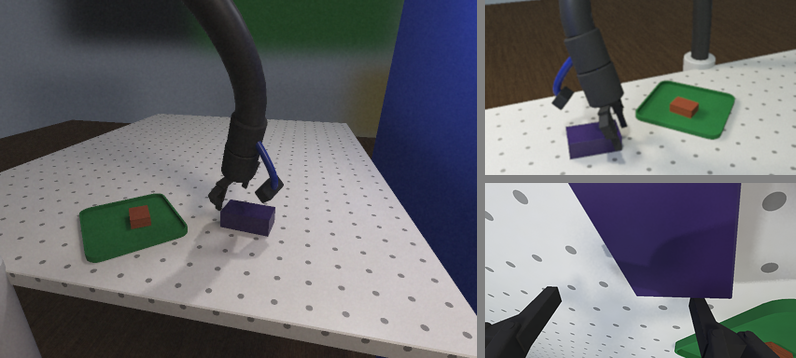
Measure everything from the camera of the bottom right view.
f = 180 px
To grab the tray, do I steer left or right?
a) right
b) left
a
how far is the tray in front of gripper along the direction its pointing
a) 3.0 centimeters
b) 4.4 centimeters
a
